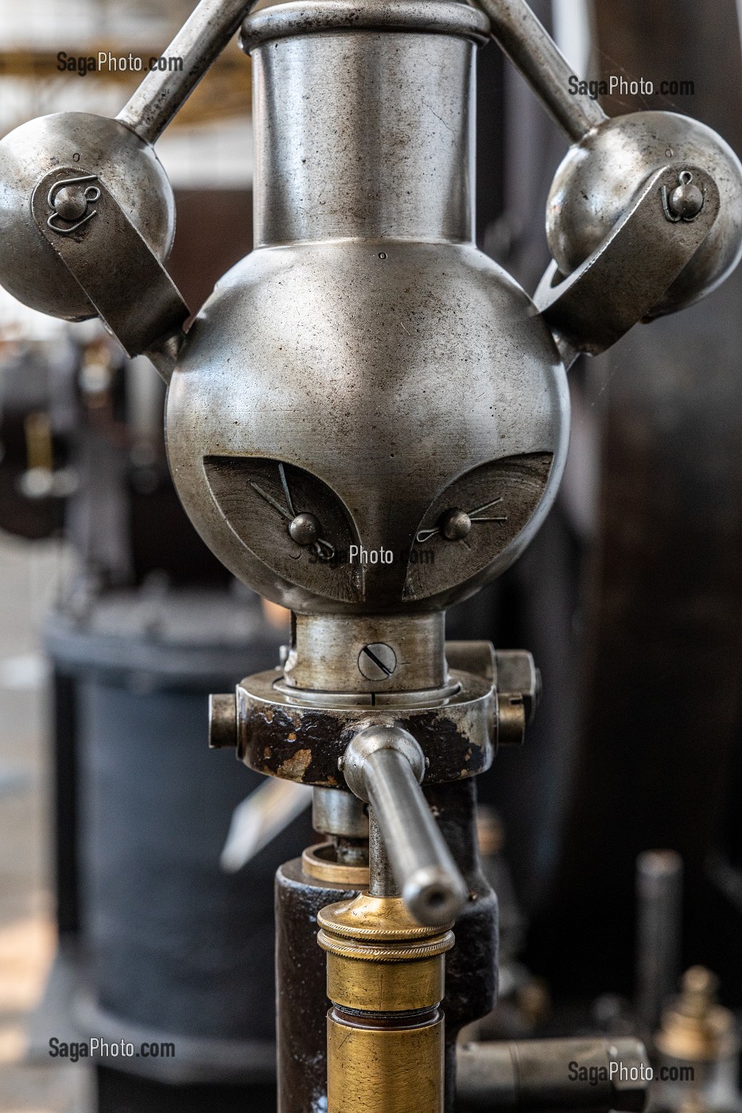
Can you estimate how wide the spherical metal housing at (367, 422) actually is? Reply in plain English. Probably around 20.8cm.
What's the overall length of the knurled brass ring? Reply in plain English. around 6.3cm
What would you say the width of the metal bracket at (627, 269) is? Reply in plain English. Probably around 4.2cm.
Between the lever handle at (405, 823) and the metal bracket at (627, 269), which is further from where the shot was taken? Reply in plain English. Probably the metal bracket.
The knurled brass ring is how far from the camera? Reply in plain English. Roughly 102.5cm.
